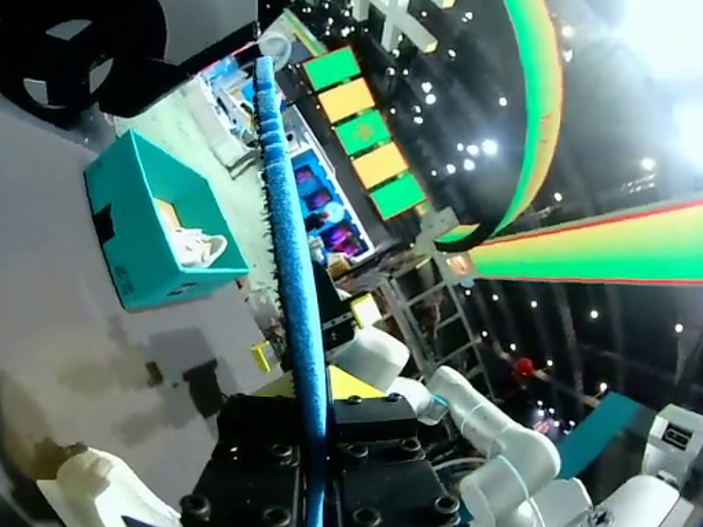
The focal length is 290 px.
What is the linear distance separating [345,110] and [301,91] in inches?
49.68

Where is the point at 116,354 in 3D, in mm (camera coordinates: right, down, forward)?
(-338, 134, 303)

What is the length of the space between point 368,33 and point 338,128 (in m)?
2.721

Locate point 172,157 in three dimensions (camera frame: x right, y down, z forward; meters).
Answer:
(-0.395, -0.239, 0.528)

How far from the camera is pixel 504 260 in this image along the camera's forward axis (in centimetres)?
522.0

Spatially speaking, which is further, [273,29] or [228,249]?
[273,29]

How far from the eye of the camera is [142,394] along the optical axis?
31.6cm

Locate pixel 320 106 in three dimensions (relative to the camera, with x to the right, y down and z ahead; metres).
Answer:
(-0.723, -3.956, 6.537)

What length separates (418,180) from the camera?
7.255 metres

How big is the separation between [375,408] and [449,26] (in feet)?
19.576

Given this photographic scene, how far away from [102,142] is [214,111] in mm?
3365

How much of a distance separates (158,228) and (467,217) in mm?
6677

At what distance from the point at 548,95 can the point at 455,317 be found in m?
3.222

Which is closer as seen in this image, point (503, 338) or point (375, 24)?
point (375, 24)

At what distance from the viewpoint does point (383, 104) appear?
6.748 meters

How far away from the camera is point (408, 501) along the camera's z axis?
0.140 ft

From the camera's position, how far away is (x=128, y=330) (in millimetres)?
356

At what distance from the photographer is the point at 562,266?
12.724ft

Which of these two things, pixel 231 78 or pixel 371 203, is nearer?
pixel 231 78

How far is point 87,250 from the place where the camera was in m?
0.322

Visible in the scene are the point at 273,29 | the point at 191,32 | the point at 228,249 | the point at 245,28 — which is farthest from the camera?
the point at 273,29

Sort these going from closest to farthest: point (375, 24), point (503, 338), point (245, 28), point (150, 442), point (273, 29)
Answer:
point (150, 442) → point (245, 28) → point (273, 29) → point (375, 24) → point (503, 338)

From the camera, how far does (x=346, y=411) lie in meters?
0.069
